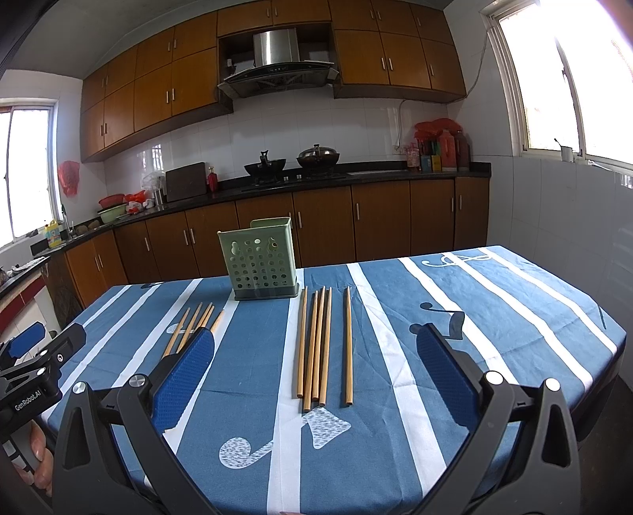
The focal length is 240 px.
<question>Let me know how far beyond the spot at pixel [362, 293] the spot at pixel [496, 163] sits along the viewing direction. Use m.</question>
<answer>0.94</answer>
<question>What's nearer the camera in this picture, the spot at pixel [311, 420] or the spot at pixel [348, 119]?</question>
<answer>spot at pixel [311, 420]</answer>
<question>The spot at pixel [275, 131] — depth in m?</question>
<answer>1.86</answer>
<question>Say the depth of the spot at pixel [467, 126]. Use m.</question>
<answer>1.61</answer>
